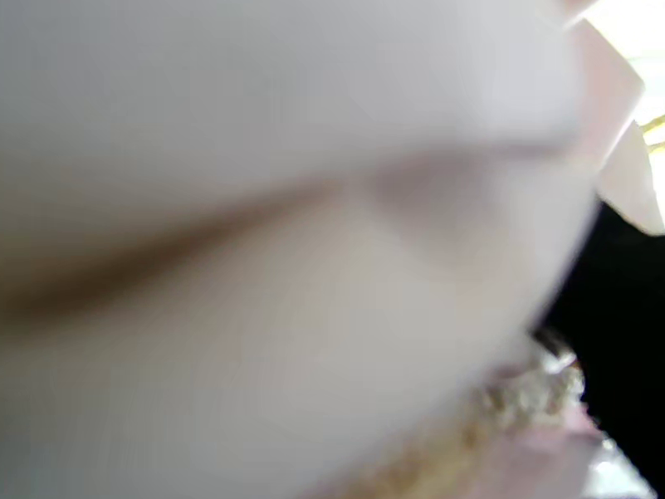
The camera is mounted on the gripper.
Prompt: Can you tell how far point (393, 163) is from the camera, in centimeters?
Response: 8.5 centimeters

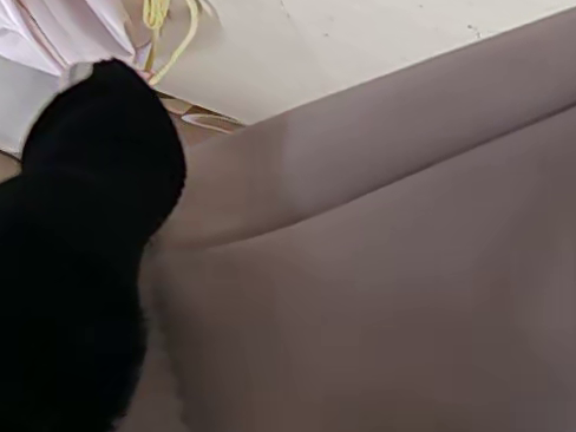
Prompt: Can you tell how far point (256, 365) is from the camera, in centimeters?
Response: 10.1 centimeters

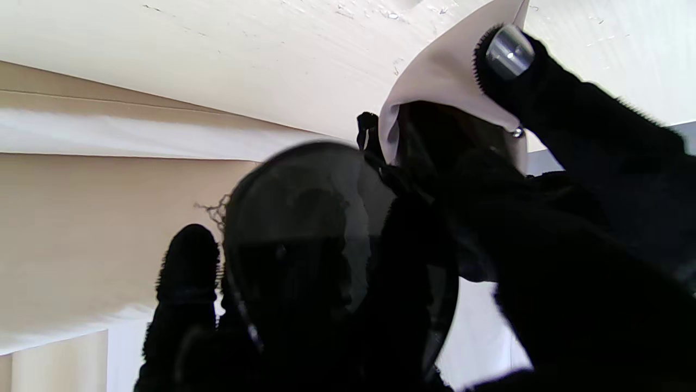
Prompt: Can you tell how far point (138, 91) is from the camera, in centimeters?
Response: 40.9 centimeters

